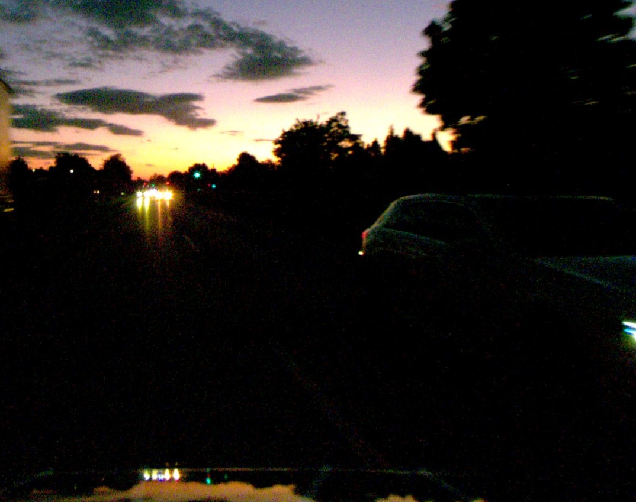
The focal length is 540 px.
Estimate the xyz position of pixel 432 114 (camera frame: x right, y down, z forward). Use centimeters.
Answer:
(689, -870, 3718)

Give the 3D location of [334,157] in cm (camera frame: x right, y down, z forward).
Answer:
(171, -1004, 6077)

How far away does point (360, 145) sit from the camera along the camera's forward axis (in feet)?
217

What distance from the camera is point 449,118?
34589 mm

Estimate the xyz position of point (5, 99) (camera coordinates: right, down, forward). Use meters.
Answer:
(-6.50, -3.22, 10.04)

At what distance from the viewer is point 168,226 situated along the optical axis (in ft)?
70.3

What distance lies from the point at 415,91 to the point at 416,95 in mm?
254

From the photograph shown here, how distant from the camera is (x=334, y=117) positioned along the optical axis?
66.9 metres

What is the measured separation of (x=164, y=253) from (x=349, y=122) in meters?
56.1

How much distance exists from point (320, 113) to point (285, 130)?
25.0 feet

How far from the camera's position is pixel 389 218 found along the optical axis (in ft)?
21.5

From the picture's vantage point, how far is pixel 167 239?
54.2ft

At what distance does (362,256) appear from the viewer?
665 centimetres

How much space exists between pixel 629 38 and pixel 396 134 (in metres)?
37.9

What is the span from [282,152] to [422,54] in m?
42.9

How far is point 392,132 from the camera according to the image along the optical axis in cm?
6770

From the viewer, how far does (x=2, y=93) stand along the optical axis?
9800 millimetres
